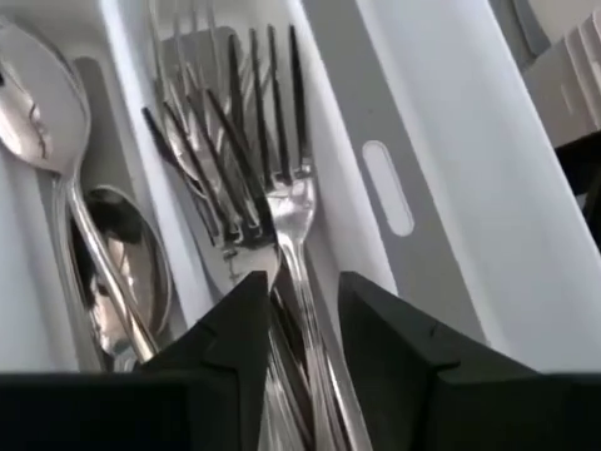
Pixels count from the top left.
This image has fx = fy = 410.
Prompt: How far back from the lens is the fork handles at column 303, row 293? Measure in inches. A rough figure will do. Say it as you would aloud.
Response: Six inches.

Prompt: Depth of point column 38, row 89 from the viewer? Measure in inches. A rough figure will do. Say it as you would aloud.
Response: Five inches.

Prompt: I want to know how far point column 217, row 64 is from the camera. Measure in inches. A rough figure will do. Say it as you would aloud.
Response: Six inches.

Prompt: Of the two, point column 392, row 25 and point column 247, row 262, which one is farther back?
Response: Point column 392, row 25.

Prompt: Okay, point column 26, row 75 versus point column 596, row 172: which one's closer to the camera?
Response: Point column 26, row 75.

Prompt: From the camera, how far is point column 503, row 92? Measure in inches. A rough figure will do. Say it as you would aloud.
Response: Six inches.

Prompt: Can you estimate how far point column 503, row 92 is from the fork handles at column 303, row 293? Measure in inches. A rough figure will do. Say it as you would aloud.
Response: Four inches.

